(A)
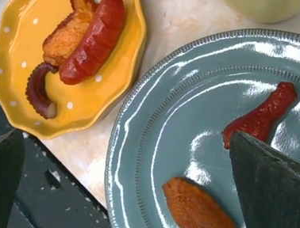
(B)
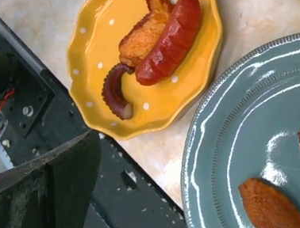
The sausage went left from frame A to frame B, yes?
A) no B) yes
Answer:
A) no
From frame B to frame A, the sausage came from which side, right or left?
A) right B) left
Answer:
A) right
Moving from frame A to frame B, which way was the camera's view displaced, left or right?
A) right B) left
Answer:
B) left
